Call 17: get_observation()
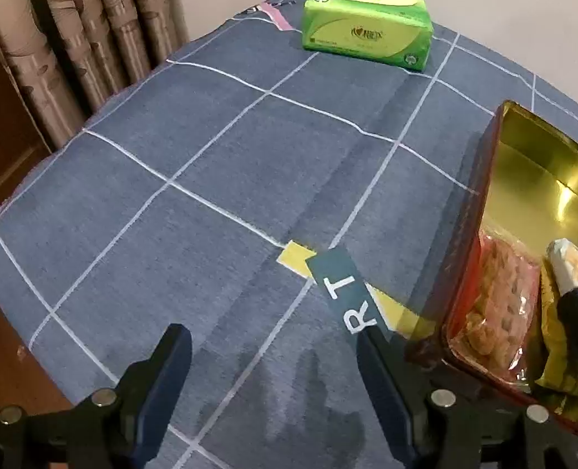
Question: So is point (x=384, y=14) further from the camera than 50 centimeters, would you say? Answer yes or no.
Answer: no

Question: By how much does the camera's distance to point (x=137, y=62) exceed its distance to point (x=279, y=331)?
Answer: ~47.1 centimeters

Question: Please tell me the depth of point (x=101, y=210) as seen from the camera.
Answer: ~22.2 centimeters

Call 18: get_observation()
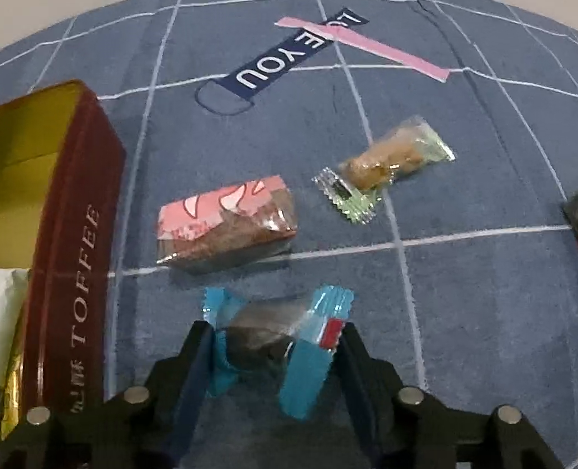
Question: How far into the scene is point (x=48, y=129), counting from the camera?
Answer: ~15.1 centimeters

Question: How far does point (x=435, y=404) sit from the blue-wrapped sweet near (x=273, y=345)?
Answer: ~5.1 centimeters

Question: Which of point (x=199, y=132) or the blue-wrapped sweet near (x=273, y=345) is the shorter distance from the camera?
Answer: the blue-wrapped sweet near (x=273, y=345)

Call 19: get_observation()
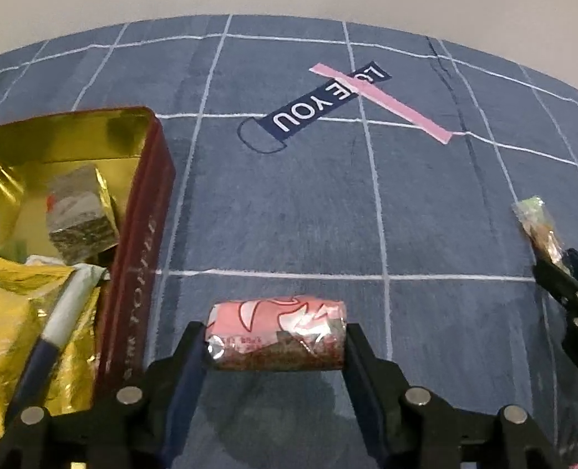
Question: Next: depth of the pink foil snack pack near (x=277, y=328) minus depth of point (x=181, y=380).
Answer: ~2.9 centimeters

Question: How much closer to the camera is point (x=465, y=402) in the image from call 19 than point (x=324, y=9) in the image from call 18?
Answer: 8.5 centimeters

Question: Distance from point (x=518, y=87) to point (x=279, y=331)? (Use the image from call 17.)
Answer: ~41.2 centimeters

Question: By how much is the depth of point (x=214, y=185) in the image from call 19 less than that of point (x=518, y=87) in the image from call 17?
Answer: 12.1 centimeters

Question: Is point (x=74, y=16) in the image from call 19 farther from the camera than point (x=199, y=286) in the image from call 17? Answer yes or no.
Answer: yes

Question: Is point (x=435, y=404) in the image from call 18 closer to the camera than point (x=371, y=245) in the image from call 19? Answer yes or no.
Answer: yes

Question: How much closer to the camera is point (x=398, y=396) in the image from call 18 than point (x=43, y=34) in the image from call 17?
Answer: 35.9 centimeters

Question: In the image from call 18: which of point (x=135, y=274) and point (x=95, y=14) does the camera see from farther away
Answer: point (x=95, y=14)

